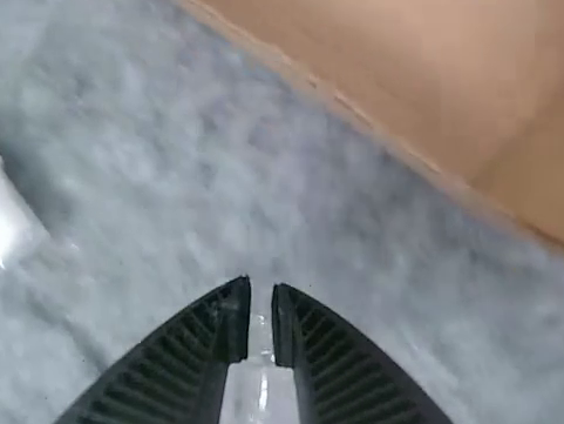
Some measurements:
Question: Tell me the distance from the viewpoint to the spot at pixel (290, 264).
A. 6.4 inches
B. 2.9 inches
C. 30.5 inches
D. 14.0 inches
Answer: A

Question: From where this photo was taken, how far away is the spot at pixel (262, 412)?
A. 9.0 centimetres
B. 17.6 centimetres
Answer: B

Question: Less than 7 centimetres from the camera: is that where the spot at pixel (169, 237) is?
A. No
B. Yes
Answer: A

